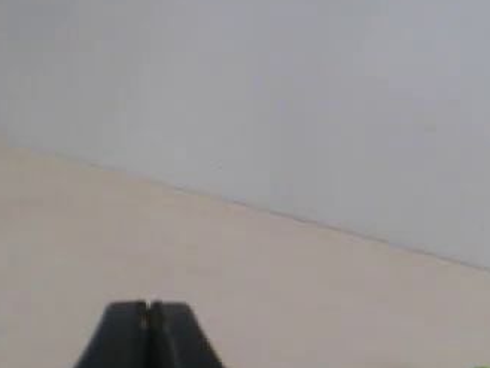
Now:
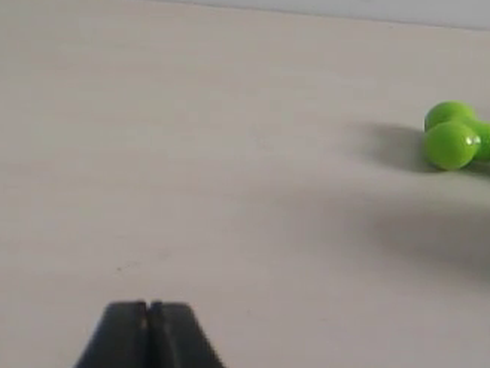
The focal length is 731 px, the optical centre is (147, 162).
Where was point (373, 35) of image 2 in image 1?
[425, 273]
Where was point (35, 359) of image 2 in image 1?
out of view
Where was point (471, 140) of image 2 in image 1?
out of view
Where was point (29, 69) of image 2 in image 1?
[105, 259]
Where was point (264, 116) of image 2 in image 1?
[312, 346]
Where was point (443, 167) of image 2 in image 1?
out of view
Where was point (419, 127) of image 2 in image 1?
out of view
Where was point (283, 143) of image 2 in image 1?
out of view
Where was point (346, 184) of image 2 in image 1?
out of view
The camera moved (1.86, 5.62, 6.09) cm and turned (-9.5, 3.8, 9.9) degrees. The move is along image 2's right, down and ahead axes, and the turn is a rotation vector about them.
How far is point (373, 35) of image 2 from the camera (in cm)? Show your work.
Match in image 1: (425, 273)
Lens distortion: small
Corrected for the turn = (425, 273) rotated by (9.5, -3.8, -9.9) degrees = (374, 107)
Shift in y = 107 - 35 = 72 px
Pixels from centre = 107 - 162 = -55 px
Depth = (focal length * move down - pixels from centre * move ahead) / shift = (731 * 5.62 - (-55) * 6.09) / 72 = (4108.22 - (-334.95)) / 72 = 4443.17 / 72 = 61.7 cm
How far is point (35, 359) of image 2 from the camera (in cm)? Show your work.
Match in image 1: out of view, so can't triangulate
Estimated depth ≈ 32.2 cm
